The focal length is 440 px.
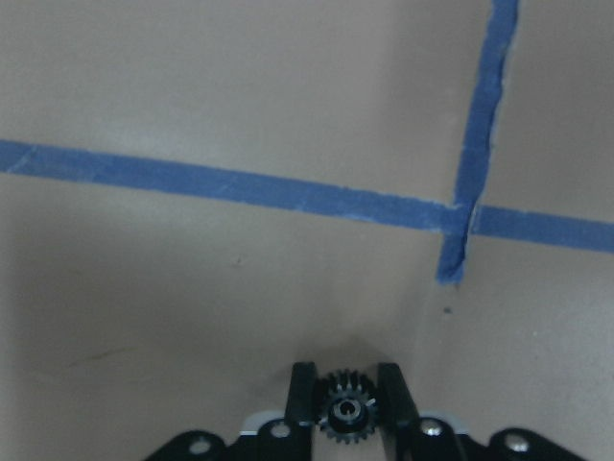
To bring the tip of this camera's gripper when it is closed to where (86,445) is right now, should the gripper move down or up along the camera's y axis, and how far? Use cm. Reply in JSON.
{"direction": "down", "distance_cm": 1.8}

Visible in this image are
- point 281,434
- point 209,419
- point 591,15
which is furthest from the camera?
point 209,419

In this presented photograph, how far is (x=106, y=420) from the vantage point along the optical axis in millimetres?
156

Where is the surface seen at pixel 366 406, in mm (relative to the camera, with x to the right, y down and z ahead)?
(18, 58, 145)

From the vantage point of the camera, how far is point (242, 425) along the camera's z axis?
15.2cm

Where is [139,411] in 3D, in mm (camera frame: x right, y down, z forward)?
(-60, 64, 155)

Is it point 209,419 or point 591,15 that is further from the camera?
point 209,419

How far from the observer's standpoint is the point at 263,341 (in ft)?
0.498

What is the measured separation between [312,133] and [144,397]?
0.352 feet

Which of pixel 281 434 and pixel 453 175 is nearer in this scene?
pixel 281 434

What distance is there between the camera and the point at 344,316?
15.1 centimetres

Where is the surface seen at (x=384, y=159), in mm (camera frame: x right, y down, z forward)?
(23, -22, 142)

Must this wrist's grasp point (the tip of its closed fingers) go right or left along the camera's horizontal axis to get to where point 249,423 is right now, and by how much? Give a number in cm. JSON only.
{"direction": "left", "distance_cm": 3.3}

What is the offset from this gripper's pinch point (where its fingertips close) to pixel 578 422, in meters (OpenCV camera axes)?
(0.086, 0.012, 0.001)

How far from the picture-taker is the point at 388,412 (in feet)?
0.441

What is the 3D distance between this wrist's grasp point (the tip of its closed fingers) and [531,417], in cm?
6.9

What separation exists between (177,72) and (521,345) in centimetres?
14.6

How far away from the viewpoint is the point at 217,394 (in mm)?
155

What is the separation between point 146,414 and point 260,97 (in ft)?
0.378

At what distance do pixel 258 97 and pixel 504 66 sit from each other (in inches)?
3.01

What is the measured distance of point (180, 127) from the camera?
0.453 feet

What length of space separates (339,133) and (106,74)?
0.073 metres

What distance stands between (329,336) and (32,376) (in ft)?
0.338

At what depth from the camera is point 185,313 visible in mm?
149

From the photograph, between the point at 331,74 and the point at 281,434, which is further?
the point at 331,74

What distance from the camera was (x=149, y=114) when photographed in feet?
0.449

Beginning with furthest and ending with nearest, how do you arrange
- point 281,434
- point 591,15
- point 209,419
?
1. point 209,419
2. point 591,15
3. point 281,434
